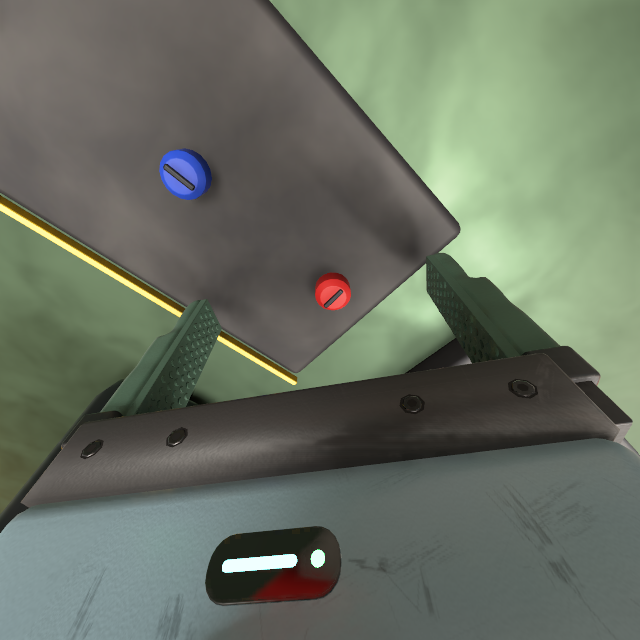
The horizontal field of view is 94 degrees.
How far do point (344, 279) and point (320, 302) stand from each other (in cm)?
1.8

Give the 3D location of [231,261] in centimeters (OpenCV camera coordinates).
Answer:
(-4.8, -3.2, 16.0)

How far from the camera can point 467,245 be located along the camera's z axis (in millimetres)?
176

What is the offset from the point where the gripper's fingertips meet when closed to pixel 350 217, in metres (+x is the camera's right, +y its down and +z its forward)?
(0.017, -0.038, -0.005)

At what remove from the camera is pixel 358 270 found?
16.3 centimetres

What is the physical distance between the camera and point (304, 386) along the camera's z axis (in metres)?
0.243

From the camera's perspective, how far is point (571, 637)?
30 mm

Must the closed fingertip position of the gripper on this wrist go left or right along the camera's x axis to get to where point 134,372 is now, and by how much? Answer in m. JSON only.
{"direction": "left", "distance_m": 0.068}

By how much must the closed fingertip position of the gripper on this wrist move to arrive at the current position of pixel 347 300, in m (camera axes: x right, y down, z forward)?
(0.017, 0.002, 0.011)

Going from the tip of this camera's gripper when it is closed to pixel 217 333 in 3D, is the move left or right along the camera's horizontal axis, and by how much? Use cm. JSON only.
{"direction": "left", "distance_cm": 5.2}

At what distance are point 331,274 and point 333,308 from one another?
1.9 cm

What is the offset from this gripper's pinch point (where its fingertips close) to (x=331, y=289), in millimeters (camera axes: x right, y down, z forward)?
(8, -3, 5)

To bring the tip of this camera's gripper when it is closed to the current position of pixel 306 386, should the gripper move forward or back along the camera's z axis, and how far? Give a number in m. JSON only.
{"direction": "forward", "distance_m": 0.091}

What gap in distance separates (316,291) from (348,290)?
0.057 ft

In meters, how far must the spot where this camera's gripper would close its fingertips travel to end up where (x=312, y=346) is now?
0.051

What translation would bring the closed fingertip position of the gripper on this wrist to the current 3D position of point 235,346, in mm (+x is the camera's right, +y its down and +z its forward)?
(-51, 30, 33)

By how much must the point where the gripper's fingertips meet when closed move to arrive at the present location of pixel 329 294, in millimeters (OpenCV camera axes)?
(7, -1, 7)

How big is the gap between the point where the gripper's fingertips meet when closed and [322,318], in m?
0.032

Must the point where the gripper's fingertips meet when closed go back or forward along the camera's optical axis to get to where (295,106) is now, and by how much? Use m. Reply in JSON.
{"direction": "back", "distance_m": 0.030}

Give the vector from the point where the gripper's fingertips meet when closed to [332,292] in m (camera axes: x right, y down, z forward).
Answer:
(0.009, -0.002, 0.006)
